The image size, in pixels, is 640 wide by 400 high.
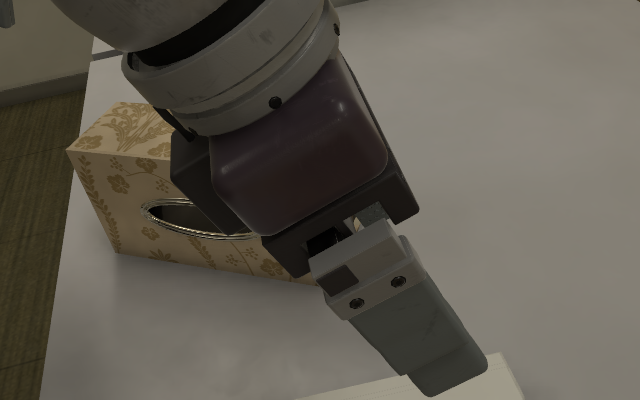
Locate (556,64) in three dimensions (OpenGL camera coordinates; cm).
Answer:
(30.2, 17.3, -76.7)

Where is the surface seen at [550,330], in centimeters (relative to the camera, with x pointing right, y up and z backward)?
(17.8, -10.1, -46.4)

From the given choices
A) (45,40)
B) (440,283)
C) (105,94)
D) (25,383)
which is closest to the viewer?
(440,283)

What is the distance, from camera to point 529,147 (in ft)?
2.109

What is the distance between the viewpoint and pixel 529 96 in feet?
2.358

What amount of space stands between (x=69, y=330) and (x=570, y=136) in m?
0.537

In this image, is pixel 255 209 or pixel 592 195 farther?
pixel 592 195

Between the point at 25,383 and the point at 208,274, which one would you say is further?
the point at 25,383

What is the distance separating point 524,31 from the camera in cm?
84.8

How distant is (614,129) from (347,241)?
563 millimetres

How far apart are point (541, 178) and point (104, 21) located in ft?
1.722

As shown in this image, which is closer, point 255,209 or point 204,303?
point 255,209

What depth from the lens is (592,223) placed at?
0.545 metres

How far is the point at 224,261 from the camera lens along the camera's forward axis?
0.550 meters

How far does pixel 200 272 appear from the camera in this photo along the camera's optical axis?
56.2 centimetres

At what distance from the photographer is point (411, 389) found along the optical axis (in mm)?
387

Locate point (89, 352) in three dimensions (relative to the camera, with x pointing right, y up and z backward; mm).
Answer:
(-194, -128, -506)

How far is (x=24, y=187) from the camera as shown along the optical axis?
6.757ft

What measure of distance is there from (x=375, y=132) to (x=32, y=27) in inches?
101.70

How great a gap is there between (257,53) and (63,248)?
0.520 m

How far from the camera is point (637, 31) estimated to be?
80.6 centimetres

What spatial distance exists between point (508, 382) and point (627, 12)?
68.2 cm

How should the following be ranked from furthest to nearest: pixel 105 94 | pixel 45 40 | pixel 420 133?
1. pixel 45 40
2. pixel 105 94
3. pixel 420 133
